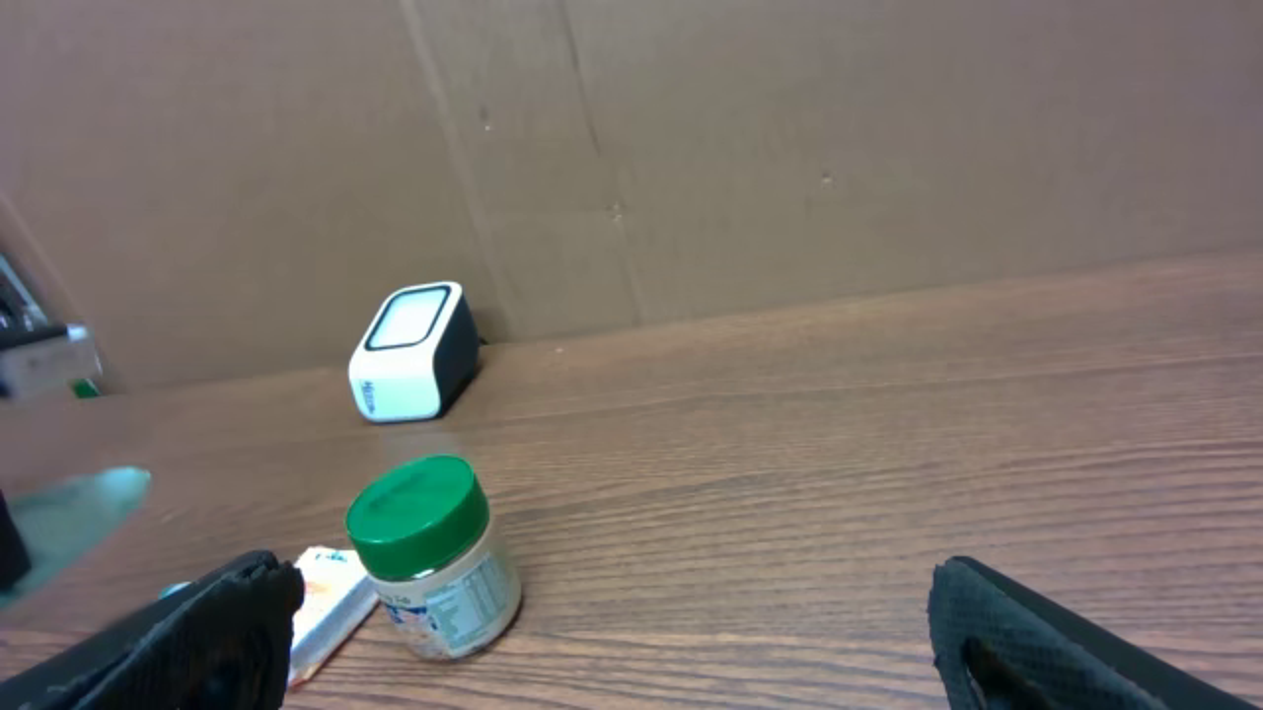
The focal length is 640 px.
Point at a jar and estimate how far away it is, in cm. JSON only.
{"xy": [423, 531], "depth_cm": 29.1}
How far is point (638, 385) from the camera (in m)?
0.544
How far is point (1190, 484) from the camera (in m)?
0.316
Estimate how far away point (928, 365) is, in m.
0.469
